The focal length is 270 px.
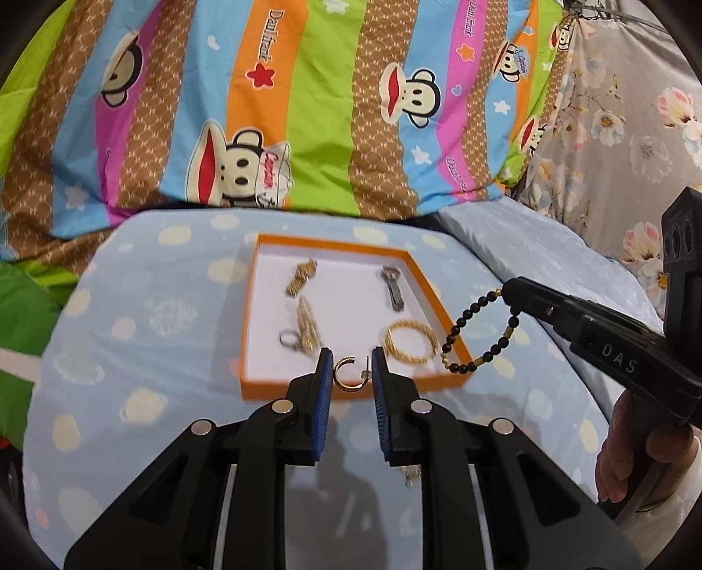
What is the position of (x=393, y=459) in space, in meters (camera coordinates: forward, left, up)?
(0.063, -0.012, -0.048)

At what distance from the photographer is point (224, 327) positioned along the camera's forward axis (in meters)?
0.233

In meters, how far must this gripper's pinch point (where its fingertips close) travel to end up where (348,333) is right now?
0.140

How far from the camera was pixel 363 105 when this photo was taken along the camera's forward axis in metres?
0.525

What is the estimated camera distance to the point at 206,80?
345 millimetres

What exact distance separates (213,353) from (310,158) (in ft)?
1.459

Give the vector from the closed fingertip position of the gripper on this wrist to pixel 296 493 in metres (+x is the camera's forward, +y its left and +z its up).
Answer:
(0.009, 0.036, -0.106)

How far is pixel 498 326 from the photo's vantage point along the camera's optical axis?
0.342m

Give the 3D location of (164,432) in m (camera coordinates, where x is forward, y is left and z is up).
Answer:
(0.140, 0.135, -0.108)

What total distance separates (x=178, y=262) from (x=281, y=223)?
0.176 metres

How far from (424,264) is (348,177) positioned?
0.270 metres

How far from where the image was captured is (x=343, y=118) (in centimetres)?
51.4

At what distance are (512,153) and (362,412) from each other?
1.112 meters

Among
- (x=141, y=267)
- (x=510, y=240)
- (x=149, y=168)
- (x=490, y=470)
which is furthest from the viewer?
(x=510, y=240)

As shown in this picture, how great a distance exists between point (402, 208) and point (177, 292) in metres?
0.475

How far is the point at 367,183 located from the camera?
1.819ft

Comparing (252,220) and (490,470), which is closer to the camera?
(490,470)

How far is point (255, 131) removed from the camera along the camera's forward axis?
445mm

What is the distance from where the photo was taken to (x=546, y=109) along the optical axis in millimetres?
709

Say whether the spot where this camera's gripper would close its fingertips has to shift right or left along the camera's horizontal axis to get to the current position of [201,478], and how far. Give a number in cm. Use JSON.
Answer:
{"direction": "left", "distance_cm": 3.4}

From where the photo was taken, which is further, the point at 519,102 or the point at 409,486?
the point at 519,102

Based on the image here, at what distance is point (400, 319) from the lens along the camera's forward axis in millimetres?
303

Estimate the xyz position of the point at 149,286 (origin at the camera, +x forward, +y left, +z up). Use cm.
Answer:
(24.0, 22.2, -0.1)

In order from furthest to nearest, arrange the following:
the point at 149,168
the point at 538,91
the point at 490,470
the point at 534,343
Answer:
the point at 538,91 > the point at 149,168 > the point at 534,343 > the point at 490,470

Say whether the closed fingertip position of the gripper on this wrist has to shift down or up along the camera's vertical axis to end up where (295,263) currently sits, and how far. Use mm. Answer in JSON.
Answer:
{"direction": "up", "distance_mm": 62}

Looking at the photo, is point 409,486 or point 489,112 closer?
point 409,486

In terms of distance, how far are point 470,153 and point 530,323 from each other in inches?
23.33
